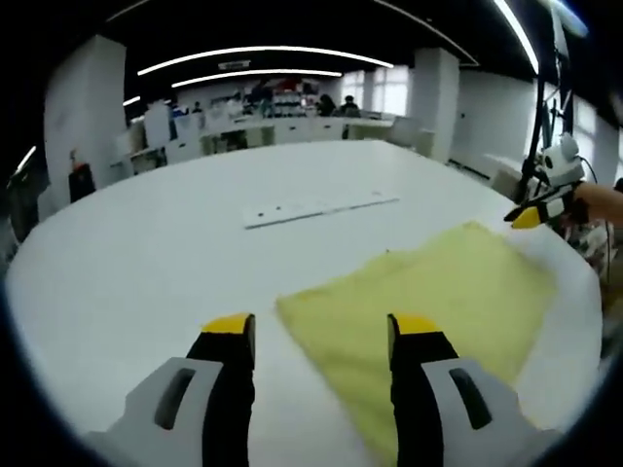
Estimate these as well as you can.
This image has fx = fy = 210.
deeper of the broad white table at 146,253 and the point at 184,94 = the point at 184,94
depth at the point at 341,213 = 33.1 centimetres
larger camera distance the point at 147,167 or the point at 245,204 = the point at 147,167
the broad white table at 146,253 to the point at 385,195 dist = 44.2 centimetres
